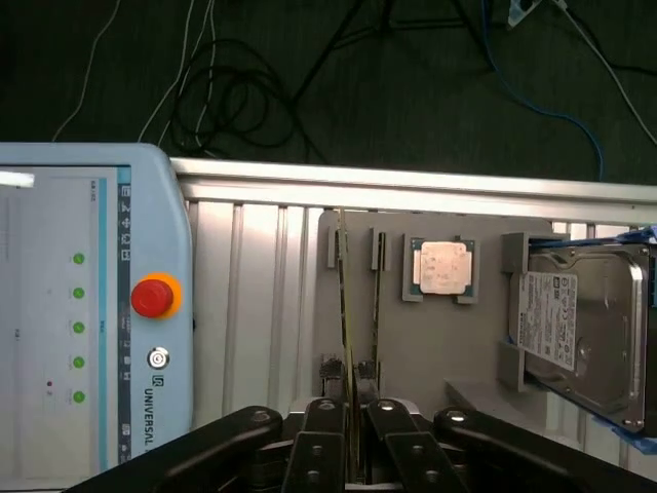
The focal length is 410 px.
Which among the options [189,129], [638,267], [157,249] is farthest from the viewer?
[189,129]

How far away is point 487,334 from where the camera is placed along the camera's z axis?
1.152ft

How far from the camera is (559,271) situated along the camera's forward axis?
0.904 ft

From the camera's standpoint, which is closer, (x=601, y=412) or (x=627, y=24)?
(x=601, y=412)

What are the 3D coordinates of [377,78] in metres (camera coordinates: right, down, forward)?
(0.148, -0.514, 1.196)

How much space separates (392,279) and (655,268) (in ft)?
0.605

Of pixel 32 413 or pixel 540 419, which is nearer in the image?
pixel 32 413

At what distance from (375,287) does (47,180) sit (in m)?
0.282

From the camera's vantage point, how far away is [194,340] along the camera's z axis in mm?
352

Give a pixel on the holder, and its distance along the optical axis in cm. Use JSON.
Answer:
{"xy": [442, 348], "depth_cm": 35.0}

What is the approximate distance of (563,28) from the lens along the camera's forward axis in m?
1.211

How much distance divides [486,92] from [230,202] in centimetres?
109.8

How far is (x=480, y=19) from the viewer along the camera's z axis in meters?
1.179

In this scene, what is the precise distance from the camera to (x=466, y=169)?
1.191 m

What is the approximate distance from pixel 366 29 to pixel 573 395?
120.1 centimetres

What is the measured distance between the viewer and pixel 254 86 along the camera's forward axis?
1200 millimetres

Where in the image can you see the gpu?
(348, 309)

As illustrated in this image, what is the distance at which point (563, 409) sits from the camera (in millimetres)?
361

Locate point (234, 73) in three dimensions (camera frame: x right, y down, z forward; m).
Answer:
(-0.277, -0.533, 1.202)
